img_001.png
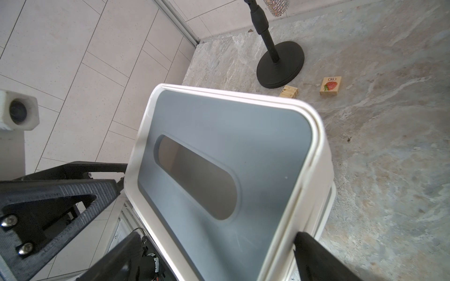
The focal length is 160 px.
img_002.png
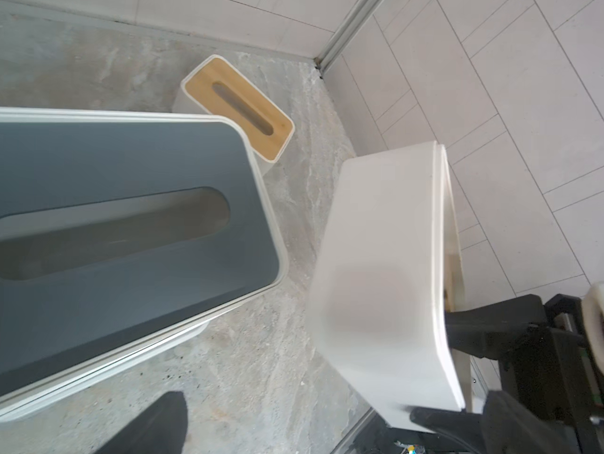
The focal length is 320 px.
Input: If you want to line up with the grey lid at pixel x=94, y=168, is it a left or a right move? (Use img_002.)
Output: left
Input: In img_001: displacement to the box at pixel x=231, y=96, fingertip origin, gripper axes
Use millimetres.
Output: right: 9, up: 67, forward: 65
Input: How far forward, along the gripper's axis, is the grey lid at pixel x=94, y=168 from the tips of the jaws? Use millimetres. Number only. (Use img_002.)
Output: 102
